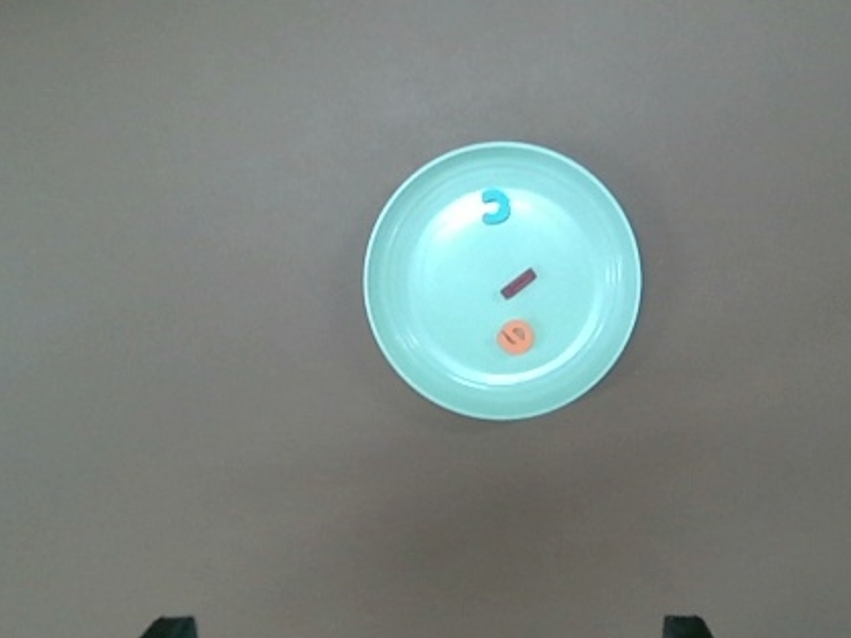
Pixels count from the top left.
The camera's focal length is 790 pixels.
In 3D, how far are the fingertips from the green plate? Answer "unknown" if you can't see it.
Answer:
About 424 millimetres
